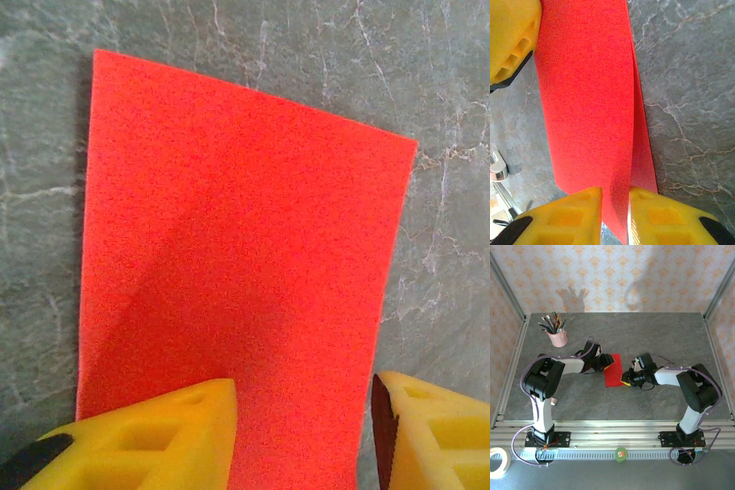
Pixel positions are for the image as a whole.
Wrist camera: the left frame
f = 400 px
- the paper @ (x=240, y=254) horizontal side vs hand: left
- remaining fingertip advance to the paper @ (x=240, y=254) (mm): 10
